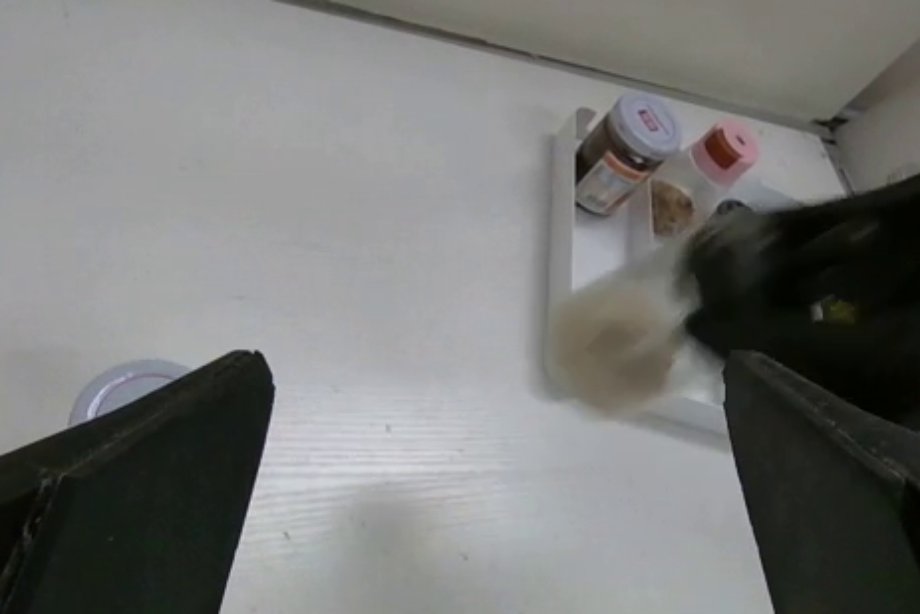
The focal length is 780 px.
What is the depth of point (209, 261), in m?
0.477
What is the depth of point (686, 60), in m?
0.827
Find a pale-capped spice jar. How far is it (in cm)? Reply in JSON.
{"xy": [632, 140], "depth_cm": 59.7}
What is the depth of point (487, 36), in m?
0.740
